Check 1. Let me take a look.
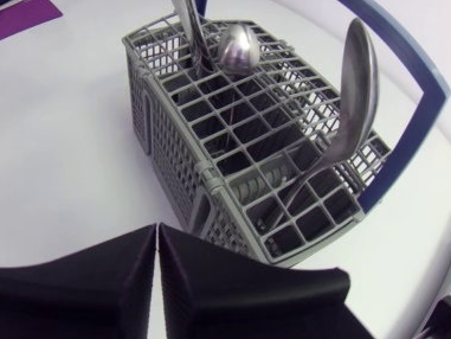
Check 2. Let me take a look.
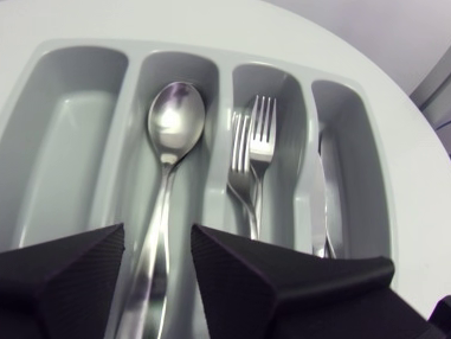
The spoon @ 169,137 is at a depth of 197 mm.
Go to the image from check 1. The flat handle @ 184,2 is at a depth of 124 mm.
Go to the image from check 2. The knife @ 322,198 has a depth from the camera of 213 mm.
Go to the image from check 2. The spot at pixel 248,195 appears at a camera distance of 199 mm.
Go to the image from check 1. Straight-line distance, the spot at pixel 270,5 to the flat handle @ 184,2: 657 mm.
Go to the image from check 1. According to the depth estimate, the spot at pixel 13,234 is 195 mm from the camera.
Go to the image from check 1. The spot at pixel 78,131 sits 280 mm from the camera.
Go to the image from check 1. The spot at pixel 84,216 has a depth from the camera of 227 mm.
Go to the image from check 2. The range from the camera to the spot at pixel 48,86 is 176 mm.
